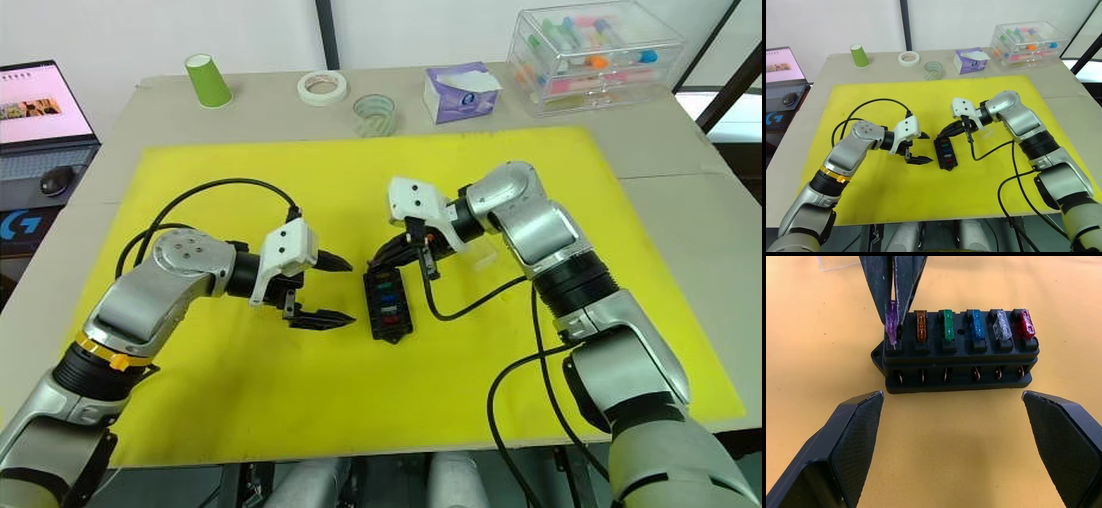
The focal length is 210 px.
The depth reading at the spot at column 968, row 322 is 13 cm.
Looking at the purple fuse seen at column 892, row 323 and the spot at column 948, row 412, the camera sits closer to the purple fuse seen at column 892, row 323.
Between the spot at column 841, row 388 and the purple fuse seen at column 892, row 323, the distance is 6 cm.
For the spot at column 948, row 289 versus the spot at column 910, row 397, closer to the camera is the spot at column 910, row 397.
